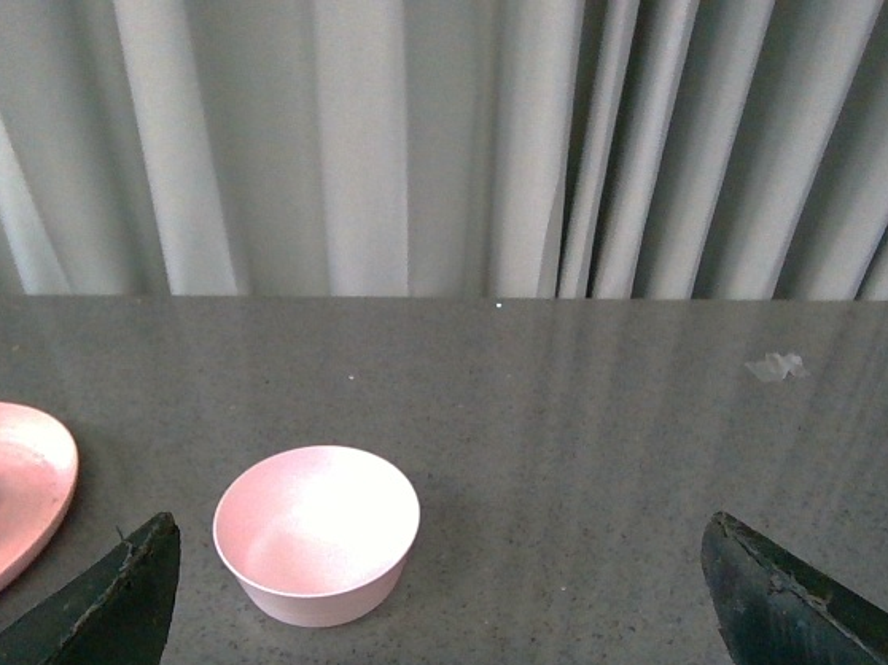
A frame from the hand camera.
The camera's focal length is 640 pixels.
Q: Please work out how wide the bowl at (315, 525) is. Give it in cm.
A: About 11.8 centimeters.
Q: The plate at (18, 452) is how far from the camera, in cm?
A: Somewhere near 47.9 centimeters.
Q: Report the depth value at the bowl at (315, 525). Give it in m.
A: I'd estimate 0.423 meters.
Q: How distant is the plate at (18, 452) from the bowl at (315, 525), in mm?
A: ~244 millimeters
